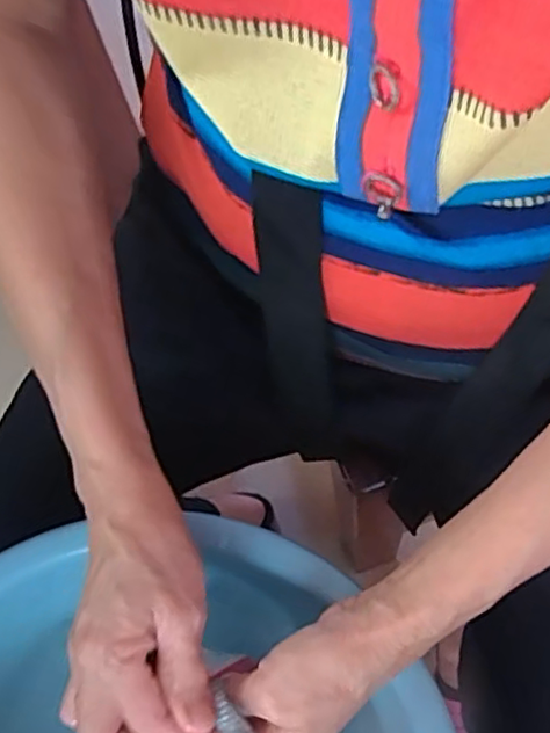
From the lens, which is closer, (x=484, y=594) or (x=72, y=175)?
(x=484, y=594)

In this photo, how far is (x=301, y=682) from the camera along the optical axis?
0.300 meters

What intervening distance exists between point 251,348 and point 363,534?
0.531 meters

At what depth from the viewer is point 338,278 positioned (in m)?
0.348

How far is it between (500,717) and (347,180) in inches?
16.49

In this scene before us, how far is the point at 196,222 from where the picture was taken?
42.5 cm

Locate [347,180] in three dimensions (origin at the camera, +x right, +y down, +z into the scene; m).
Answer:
(0.029, -0.068, 0.298)

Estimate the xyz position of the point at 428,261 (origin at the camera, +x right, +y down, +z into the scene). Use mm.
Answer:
(68, -42, 325)

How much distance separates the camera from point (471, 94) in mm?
245

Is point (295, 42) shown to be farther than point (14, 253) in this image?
No

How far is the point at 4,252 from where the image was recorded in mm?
348

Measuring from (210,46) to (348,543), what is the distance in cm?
68.4

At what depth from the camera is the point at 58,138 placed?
35.6 centimetres

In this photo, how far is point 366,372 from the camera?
1.367 feet

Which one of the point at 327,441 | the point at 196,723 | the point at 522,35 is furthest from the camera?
the point at 327,441

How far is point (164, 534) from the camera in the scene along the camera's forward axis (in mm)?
323

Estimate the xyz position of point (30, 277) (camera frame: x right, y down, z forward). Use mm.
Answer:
(-106, -34, 346)

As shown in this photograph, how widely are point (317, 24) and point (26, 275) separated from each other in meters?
0.161

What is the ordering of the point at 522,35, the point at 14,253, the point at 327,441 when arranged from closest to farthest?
the point at 522,35
the point at 14,253
the point at 327,441

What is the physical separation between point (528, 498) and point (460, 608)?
0.184 feet

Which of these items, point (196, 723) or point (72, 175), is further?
point (72, 175)

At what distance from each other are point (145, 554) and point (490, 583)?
0.497 feet

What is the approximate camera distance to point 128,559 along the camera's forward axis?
315 mm
